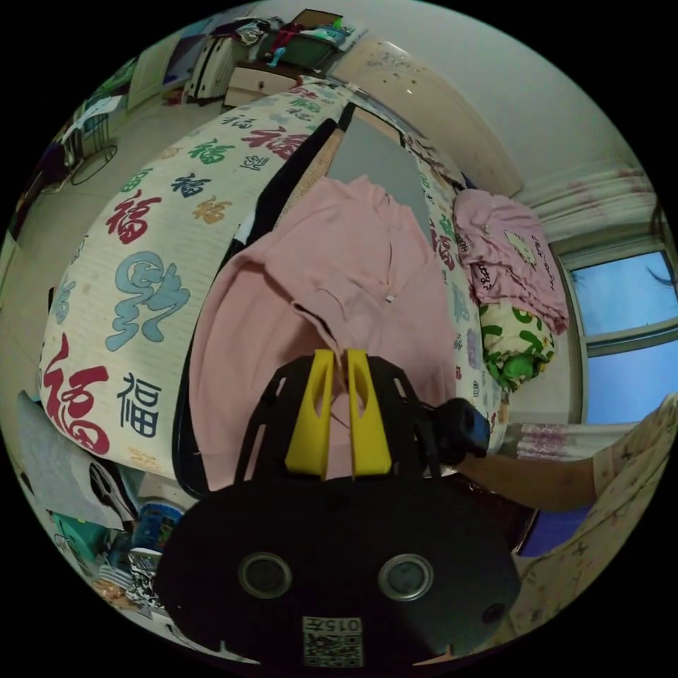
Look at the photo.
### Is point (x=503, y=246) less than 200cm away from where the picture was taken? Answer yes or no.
Yes.

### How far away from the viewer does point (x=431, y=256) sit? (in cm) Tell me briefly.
From the viewpoint of this photo, point (x=431, y=256) is 70.8cm away.

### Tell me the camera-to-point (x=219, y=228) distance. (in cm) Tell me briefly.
Point (x=219, y=228) has a depth from the camera of 33.5cm.

